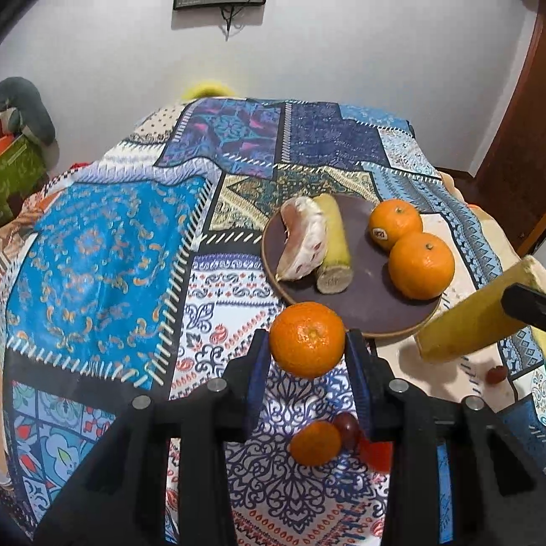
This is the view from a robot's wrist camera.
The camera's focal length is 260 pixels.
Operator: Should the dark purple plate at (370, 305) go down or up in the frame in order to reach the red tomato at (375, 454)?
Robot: down
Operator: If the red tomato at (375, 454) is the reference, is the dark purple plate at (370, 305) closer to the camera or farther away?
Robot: farther
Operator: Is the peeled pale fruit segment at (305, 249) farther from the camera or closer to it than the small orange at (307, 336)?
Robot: farther
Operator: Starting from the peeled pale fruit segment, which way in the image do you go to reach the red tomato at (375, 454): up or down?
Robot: down
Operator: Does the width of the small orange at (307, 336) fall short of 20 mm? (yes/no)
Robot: no
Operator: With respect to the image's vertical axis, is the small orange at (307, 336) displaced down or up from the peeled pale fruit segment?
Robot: down
